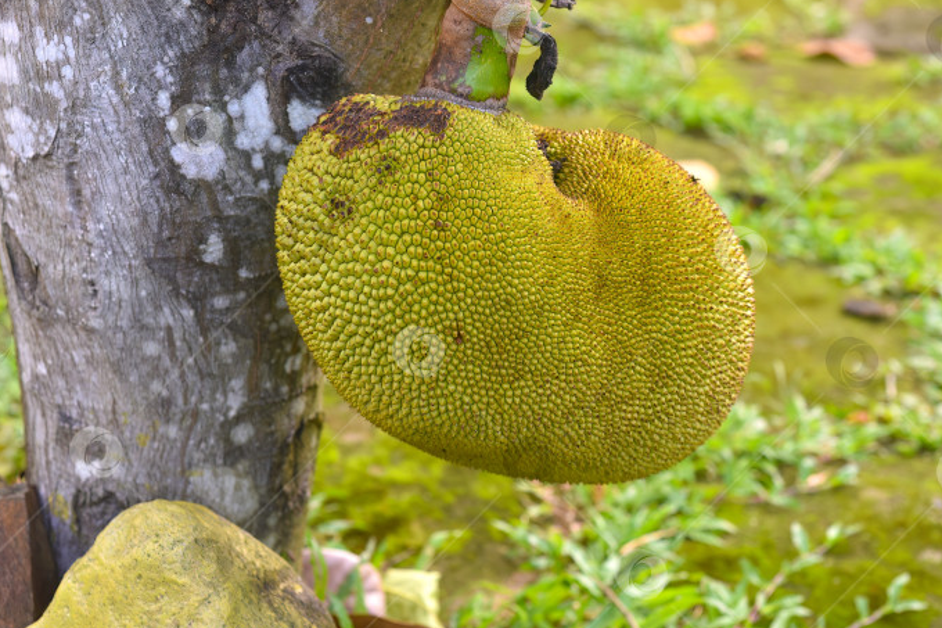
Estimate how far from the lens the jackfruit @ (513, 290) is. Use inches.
Approximately 34.5 in.

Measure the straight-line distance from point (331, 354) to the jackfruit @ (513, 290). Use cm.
Estimated: 12.2 cm.

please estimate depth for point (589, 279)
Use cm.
91.6 cm, roughly.

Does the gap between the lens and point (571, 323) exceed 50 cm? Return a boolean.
True

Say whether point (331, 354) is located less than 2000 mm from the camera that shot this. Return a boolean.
True

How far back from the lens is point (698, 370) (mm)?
It's roughly 922 mm from the lens.

